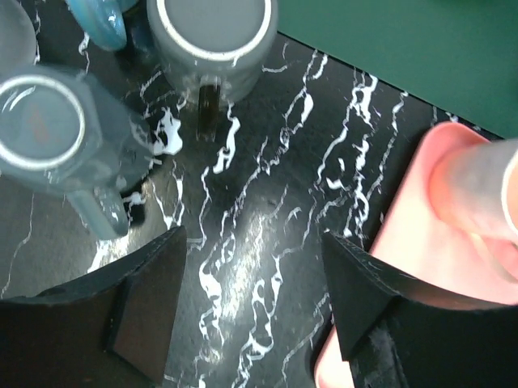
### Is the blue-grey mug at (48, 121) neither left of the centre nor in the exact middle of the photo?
no

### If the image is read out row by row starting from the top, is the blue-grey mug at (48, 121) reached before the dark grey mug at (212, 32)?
no

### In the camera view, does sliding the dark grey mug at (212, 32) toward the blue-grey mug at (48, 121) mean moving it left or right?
left

